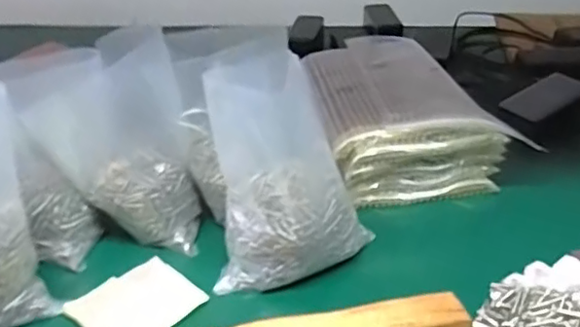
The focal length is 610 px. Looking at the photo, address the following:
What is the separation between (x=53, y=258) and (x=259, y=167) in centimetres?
24.4

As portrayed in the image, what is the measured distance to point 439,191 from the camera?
2.388 ft

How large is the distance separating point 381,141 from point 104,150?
301mm

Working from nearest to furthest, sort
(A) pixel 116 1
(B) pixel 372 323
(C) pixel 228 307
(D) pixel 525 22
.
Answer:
1. (B) pixel 372 323
2. (C) pixel 228 307
3. (D) pixel 525 22
4. (A) pixel 116 1

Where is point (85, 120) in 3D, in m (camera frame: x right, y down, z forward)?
(-0.205, -0.043, 0.611)

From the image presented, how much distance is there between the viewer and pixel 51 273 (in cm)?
64.7

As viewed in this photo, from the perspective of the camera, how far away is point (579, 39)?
1046mm

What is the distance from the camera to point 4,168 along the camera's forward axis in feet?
1.97

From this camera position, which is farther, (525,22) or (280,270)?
(525,22)

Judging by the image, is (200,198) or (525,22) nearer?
(200,198)

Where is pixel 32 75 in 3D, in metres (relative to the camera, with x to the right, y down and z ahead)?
(-0.240, -0.082, 0.570)

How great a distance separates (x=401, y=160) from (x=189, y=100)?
24.7 cm

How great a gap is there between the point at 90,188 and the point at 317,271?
0.844 ft

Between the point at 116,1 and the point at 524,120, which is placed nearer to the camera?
the point at 524,120

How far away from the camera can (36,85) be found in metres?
0.57

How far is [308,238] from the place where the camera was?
588 millimetres

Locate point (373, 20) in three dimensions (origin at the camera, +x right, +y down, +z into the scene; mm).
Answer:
(150, -257, 1105)

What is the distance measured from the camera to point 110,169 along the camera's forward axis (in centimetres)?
66.3

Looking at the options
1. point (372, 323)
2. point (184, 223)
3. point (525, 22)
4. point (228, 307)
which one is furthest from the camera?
point (525, 22)

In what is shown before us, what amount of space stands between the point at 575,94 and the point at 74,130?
25.91 inches

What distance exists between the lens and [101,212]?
670 millimetres

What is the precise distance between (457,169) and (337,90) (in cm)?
17.8

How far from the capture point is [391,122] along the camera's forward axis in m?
0.69
